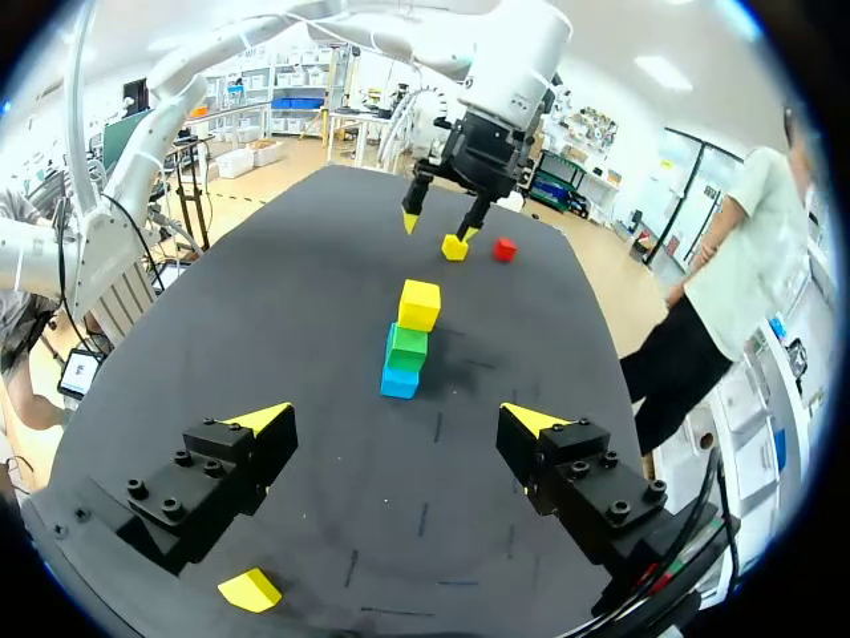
Operator: What's the range from the camera to the yellow cube near column 420, row 298?
Robot: around 23.0 cm
Operator: How wide is the yellow cube near column 420, row 298, for grasping purposes?
Robot: around 3.2 cm
Operator: Taking depth into account, what's the distance between the blue cube near column 400, row 384 and the green cube near column 405, row 344?
Robot: around 4.0 cm
Operator: depth of the blue cube near column 400, row 384
Robot: around 24.5 cm
Operator: What's the distance from my viewpoint to the green cube near column 405, row 344?
Robot: around 23.3 cm
